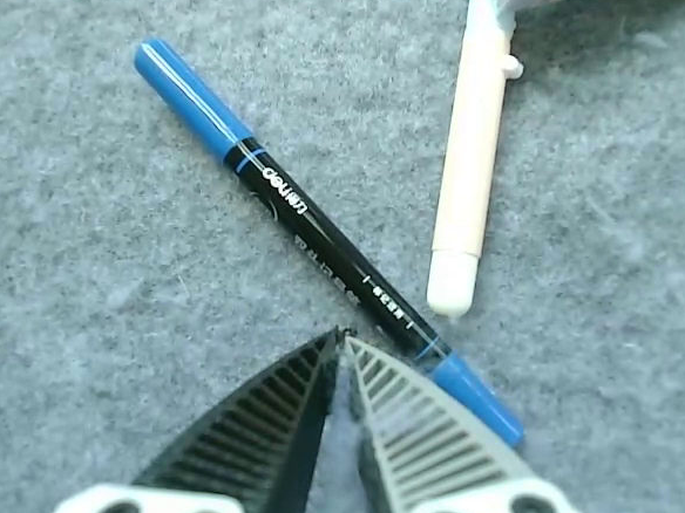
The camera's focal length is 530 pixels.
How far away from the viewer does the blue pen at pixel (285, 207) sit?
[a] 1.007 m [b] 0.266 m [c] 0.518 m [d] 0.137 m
d
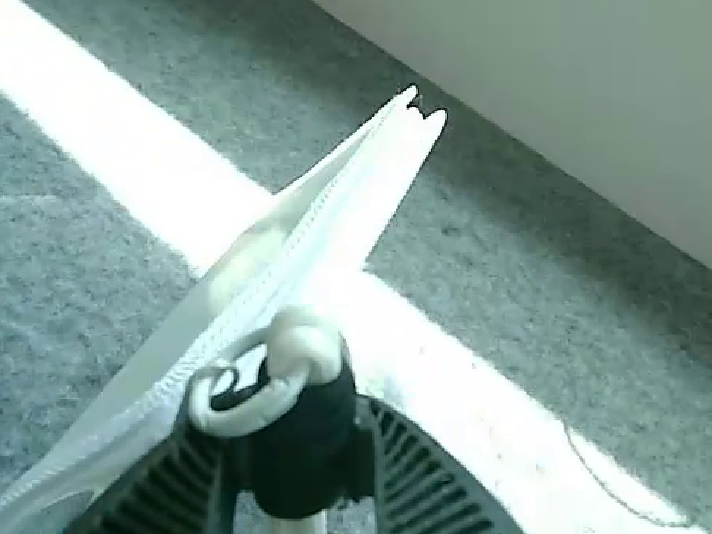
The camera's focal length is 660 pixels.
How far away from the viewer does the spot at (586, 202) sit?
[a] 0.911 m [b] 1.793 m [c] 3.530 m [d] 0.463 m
d
